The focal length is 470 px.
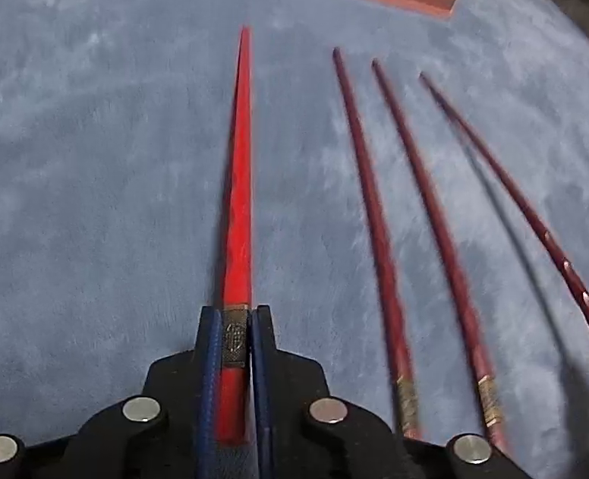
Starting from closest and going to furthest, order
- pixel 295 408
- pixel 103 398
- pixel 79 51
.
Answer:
pixel 295 408 → pixel 103 398 → pixel 79 51

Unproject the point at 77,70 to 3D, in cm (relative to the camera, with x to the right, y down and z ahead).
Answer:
(-10.9, -8.5, 20.7)

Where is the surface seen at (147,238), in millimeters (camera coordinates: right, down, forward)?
(-55, 0, 169)

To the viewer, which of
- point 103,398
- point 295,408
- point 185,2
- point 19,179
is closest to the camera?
point 295,408

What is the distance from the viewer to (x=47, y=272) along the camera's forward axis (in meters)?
0.15

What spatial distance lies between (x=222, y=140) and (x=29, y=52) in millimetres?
120

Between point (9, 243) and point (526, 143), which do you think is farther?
point (526, 143)

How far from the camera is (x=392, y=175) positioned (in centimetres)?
22.6

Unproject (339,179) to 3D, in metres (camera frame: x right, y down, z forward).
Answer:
(0.021, -0.027, 0.214)

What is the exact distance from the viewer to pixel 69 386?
0.13 metres

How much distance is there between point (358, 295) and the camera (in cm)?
18.2

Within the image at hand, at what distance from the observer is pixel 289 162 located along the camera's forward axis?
21.1cm

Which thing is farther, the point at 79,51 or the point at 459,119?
the point at 459,119

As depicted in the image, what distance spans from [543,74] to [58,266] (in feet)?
1.35

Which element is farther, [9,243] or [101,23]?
[101,23]

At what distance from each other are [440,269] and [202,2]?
218 mm

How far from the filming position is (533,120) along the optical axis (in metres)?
0.31

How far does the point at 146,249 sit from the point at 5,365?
0.07 m

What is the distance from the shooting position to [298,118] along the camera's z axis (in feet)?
0.75

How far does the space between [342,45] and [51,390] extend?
25.8 centimetres

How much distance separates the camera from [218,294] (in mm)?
165

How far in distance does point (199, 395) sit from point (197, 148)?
0.14m

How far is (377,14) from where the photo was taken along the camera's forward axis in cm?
32.9
